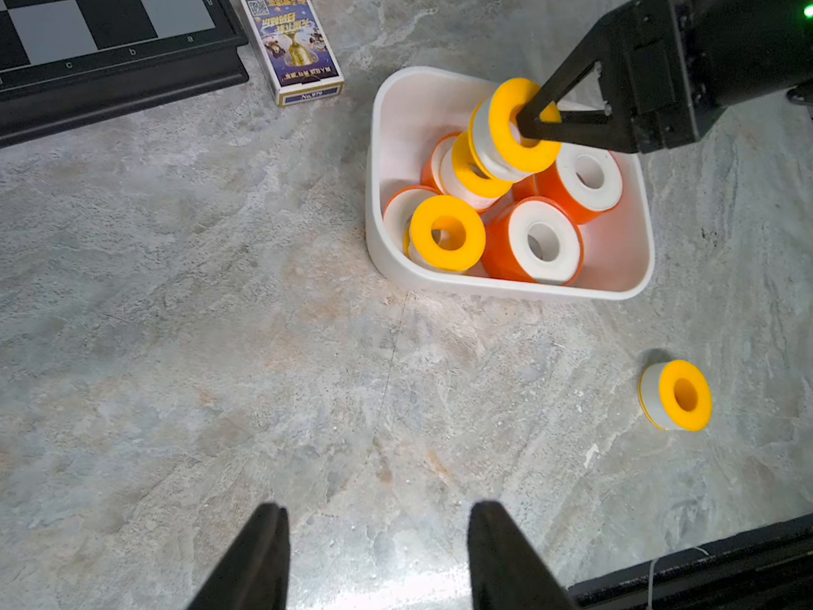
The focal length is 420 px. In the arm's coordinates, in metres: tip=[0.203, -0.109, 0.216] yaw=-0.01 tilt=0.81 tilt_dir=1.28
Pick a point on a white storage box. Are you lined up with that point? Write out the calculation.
White storage box: at (622, 263)
Where the gripper would land if it went straight down: (295, 450)
Gap right in the picture ≈ 0.274 m
Gap up in the picture ≈ 0.142 m
Picture right, in the arm's axes = (cos(yaw), sin(yaw)) = (cos(-0.01), sin(-0.01)) = (1.000, -0.010)
Picture up, in the arm's axes = (-sin(yaw), cos(yaw)) = (0.010, 1.000)
Move = gap right · picture right + gap up · picture up = 0.274 · (1.000, -0.010) + 0.142 · (0.010, 1.000) = (0.275, 0.139) m
New position = tip + move = (0.203, -0.109) + (0.275, 0.139) = (0.478, 0.030) m
Distance to move = √(0.275² + 0.139²) = 0.308 m
Lined up (within 0.02 m)? 0.308 ≥ 0.02, so no
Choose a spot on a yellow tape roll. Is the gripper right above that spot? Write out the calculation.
Yellow tape roll: at (499, 120)
Where the gripper would land if it went straight down: (295, 450)
Gap right in the picture ≈ 0.116 m
Gap up in the picture ≈ 0.202 m
Picture right, in the arm's axes = (cos(yaw), sin(yaw)) = (cos(-0.01), sin(-0.01)) = (1.000, -0.010)
Picture up, in the arm's axes = (-sin(yaw), cos(yaw)) = (0.010, 1.000)
Move = gap right · picture right + gap up · picture up = 0.116 · (1.000, -0.010) + 0.202 · (0.010, 1.000) = (0.118, 0.201) m
New position = tip + move = (0.203, -0.109) + (0.118, 0.201) = (0.321, 0.092) m
Distance to move = √(0.118² + 0.201²) = 0.233 m
Lined up (within 0.02 m)? 0.233 ≥ 0.02, so no
